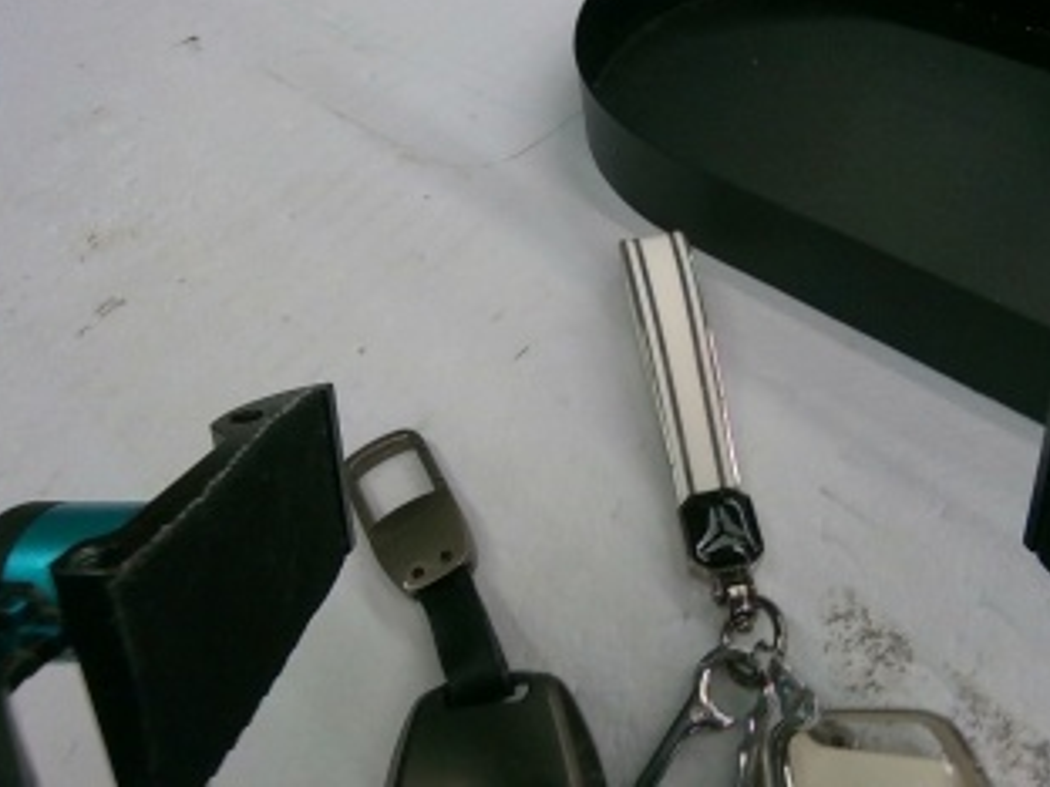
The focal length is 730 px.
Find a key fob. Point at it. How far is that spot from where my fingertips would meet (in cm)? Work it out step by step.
Where the fingertips would meet: at (666, 438), depth ≈ 11.2 cm
Key fob: at (516, 741), depth ≈ 12.5 cm
Forward = object depth − fingertip depth = 12.5 − 11.2 = 1.3 cm
Right of the fingertips ≈ -2.5 cm
Down from the fingertips ≈ 5.3 cm
Straight-line distance = √(forward² + right² + down²) = √(1.3² + (-2.5)² + 5.3²) = 6.0 cm
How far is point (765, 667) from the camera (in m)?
0.144
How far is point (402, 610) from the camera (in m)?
0.158
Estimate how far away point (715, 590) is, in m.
0.153
